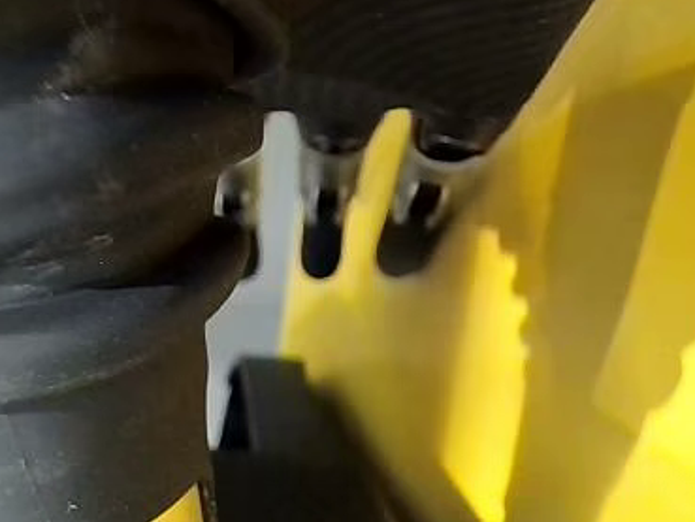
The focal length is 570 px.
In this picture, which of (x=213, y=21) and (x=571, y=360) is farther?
(x=571, y=360)

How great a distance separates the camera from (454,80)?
0.104 m

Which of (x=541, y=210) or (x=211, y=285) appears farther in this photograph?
(x=541, y=210)

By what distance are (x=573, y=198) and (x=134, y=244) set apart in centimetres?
11.3

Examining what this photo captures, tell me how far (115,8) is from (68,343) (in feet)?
0.106

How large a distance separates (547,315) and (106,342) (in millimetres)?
115

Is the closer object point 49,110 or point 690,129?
point 49,110

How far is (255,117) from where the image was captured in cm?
7.0

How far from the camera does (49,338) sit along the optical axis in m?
0.055

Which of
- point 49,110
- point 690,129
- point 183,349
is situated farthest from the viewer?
point 690,129

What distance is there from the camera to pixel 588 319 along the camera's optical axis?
0.135m

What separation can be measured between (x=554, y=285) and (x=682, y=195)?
3.4cm

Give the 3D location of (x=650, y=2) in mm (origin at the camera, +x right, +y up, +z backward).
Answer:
(59, 50, -132)

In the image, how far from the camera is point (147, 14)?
5.3 cm

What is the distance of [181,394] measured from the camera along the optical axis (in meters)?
0.073

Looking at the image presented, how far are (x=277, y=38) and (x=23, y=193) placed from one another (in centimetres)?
3.5

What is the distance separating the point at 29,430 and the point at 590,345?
0.116 m

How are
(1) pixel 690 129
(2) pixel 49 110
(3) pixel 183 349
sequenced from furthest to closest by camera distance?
(1) pixel 690 129, (3) pixel 183 349, (2) pixel 49 110

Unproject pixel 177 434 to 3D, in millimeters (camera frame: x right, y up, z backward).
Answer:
(-23, -24, -74)

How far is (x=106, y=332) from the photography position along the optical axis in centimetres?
5.8

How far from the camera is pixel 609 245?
0.133 meters

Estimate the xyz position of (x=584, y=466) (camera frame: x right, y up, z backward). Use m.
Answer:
(0.052, -0.046, -0.131)

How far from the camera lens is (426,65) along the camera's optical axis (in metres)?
0.099
